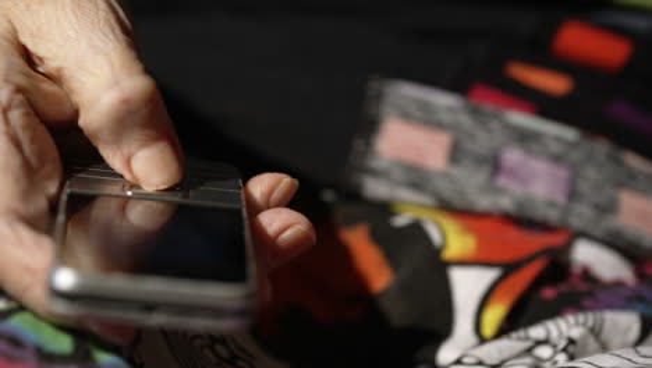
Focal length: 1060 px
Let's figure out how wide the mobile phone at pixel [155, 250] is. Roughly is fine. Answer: 0.05 meters, roughly.
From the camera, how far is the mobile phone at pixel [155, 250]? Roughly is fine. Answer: 0.28 meters, roughly.
